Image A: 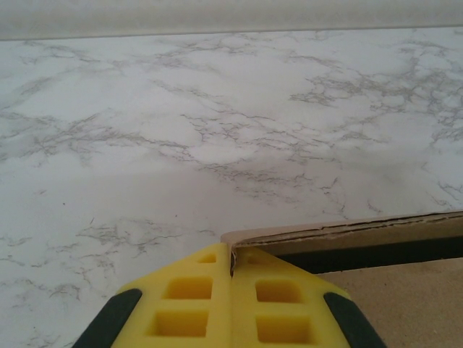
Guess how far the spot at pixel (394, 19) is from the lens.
approximately 55.2 centimeters
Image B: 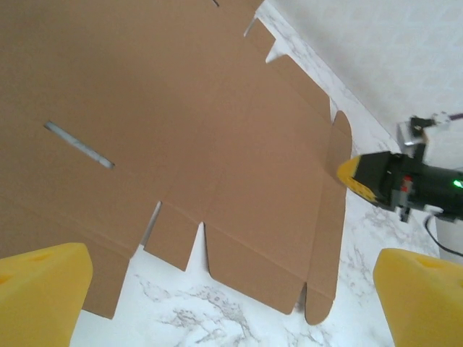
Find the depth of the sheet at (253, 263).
approximately 31.4 centimeters
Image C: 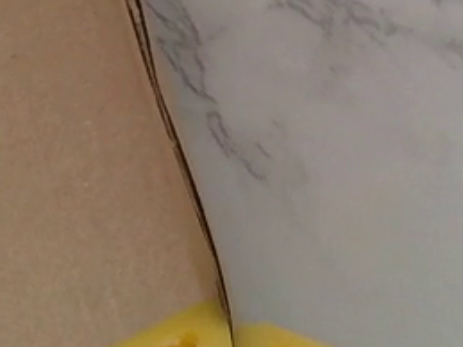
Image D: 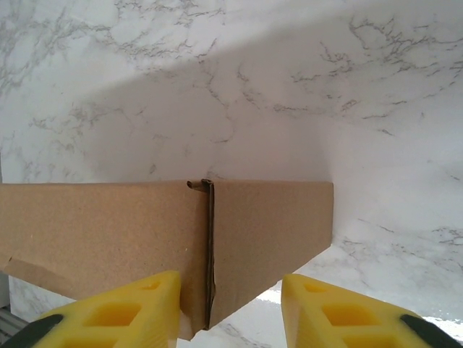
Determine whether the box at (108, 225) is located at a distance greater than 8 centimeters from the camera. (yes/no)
yes
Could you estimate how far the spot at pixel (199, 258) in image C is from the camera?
approximately 16.4 centimeters
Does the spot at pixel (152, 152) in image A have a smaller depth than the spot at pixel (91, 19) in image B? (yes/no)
no
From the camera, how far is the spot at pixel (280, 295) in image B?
approximately 32.8 centimeters
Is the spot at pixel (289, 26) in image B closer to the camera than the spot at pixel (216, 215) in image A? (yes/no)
no
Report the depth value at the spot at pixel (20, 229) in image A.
approximately 27.1 centimeters
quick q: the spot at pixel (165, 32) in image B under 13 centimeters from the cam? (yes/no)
no
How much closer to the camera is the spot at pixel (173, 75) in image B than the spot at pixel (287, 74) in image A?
12.3 centimeters
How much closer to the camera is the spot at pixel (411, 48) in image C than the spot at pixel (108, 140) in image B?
8.8 centimeters
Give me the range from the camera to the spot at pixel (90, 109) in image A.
approximately 36.3 centimeters
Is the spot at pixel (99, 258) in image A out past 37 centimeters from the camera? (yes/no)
no
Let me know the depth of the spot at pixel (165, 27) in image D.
approximately 31.7 centimeters
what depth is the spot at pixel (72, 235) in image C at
approximately 16.7 centimeters
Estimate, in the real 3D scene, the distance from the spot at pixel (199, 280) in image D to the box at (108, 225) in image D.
approximately 5.2 centimeters
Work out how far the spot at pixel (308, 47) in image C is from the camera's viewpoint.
approximately 15.9 centimeters
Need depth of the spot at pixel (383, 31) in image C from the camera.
approximately 15.6 centimeters
